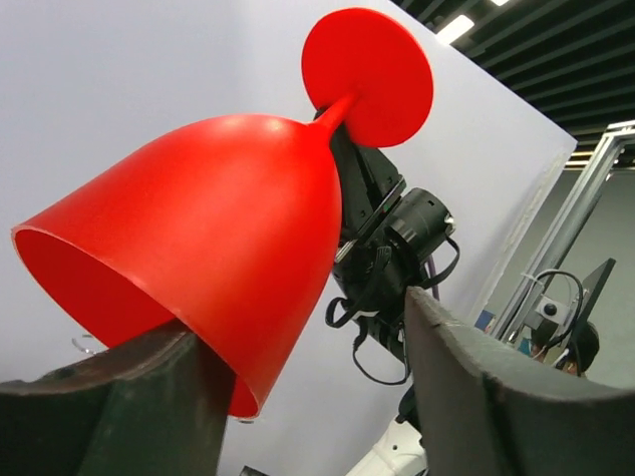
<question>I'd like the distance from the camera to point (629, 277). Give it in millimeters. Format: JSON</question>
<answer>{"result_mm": 2811}</answer>
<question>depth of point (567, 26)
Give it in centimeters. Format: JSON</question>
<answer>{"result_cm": 230.3}</answer>
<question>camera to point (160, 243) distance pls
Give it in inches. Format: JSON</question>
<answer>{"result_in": 4.2}</answer>
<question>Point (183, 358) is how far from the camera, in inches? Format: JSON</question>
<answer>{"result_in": 3.6}</answer>
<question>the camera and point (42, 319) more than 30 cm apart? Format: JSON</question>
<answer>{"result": true}</answer>
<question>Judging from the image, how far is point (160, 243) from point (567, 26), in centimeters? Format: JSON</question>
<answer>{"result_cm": 285.8}</answer>
